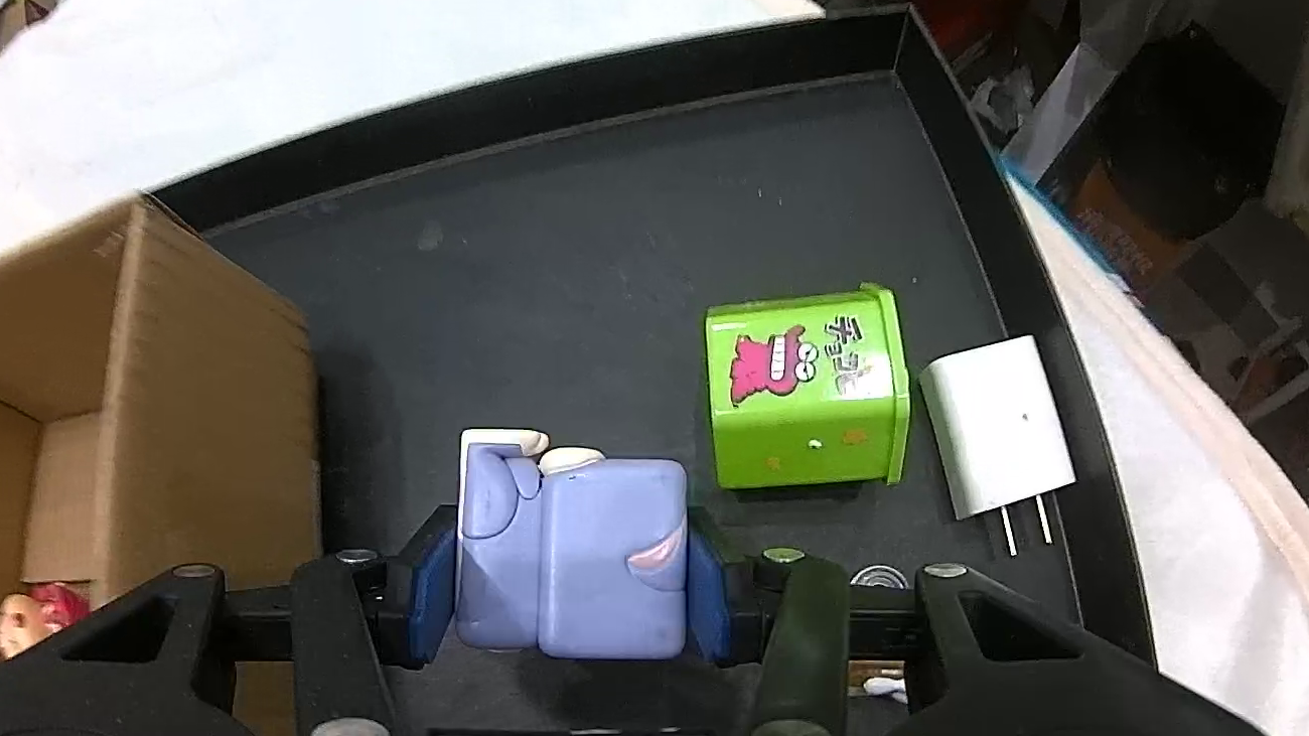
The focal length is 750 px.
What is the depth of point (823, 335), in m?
0.167
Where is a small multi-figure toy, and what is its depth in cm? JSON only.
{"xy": [571, 542], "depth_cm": 11.8}
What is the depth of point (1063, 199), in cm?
51.8
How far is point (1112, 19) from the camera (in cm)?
34.4
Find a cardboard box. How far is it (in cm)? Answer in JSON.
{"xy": [146, 433], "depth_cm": 13.5}
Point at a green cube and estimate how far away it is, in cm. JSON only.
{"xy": [806, 379], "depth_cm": 16.4}
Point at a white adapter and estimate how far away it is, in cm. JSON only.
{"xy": [991, 406], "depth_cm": 17.7}
